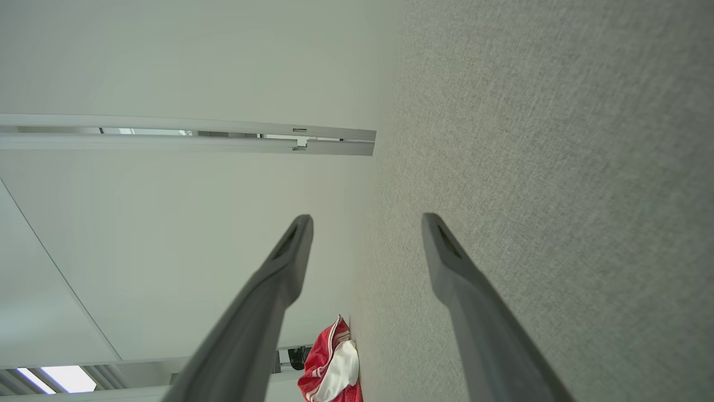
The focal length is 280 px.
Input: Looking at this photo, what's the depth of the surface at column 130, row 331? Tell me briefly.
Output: Approximately 106.3 centimetres.
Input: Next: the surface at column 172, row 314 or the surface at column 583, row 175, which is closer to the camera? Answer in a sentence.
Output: The surface at column 583, row 175 is nearer.
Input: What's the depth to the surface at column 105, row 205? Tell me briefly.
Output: About 76.4 centimetres from the camera.
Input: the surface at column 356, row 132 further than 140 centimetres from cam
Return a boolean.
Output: false
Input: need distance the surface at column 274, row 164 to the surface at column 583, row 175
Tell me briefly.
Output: Straight line: 75.3 centimetres.
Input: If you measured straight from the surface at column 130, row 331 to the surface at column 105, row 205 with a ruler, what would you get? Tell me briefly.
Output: Somewhere around 62.0 centimetres.
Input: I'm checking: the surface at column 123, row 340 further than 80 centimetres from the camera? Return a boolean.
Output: true
